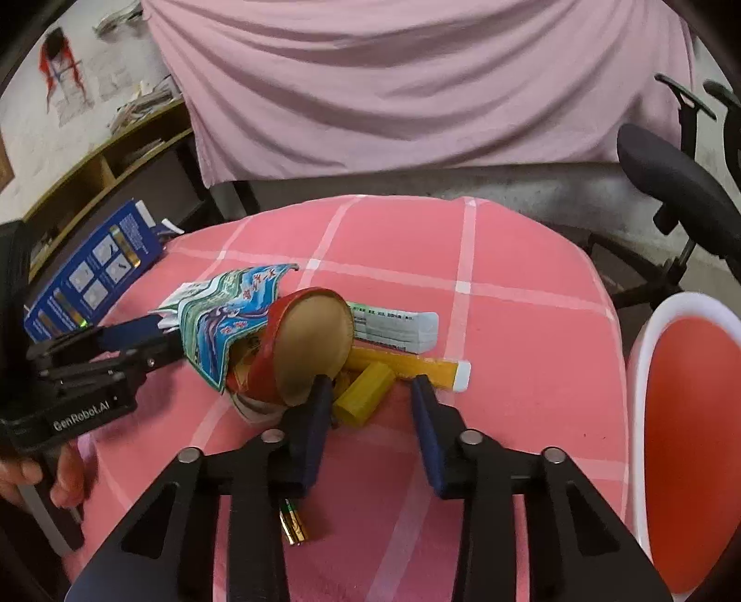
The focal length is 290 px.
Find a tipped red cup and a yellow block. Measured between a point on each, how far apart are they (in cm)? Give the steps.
Tipped red cup: pixel (307, 348), depth ≈ 10.9 cm
Yellow block: pixel (366, 393), depth ≈ 11.5 cm
Offset across the image ≈ 3.0 cm
Depth offset = 11.5 - 10.9 = 0.6 cm
Distance = sqrt(offset across the image^2 + depth offset^2) = sqrt(3.0^2 + 0.6^2) = 3.1 cm
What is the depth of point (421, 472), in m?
0.096
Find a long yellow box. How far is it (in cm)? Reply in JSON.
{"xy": [416, 367], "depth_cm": 12.7}
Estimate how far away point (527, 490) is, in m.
0.061
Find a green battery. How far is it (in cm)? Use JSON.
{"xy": [292, 527], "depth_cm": 8.3}
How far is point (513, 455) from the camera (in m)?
0.070
